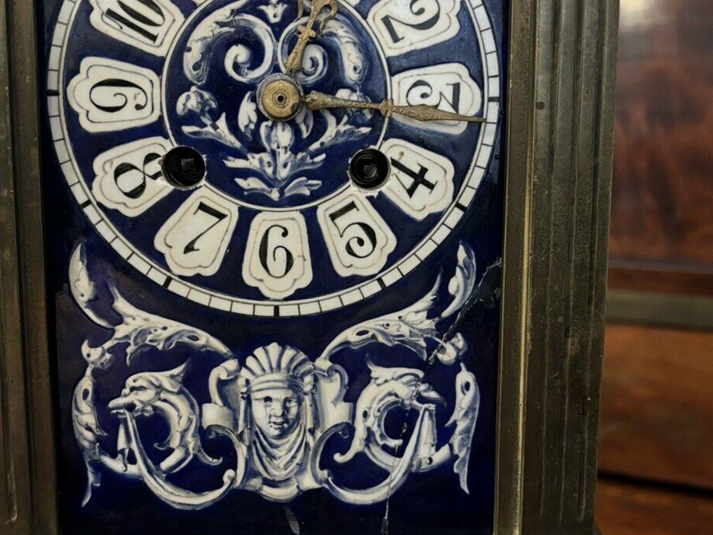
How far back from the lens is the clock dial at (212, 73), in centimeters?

48.7

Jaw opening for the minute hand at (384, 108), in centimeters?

0.5

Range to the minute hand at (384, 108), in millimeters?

488

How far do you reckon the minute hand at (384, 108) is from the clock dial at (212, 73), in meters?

0.052

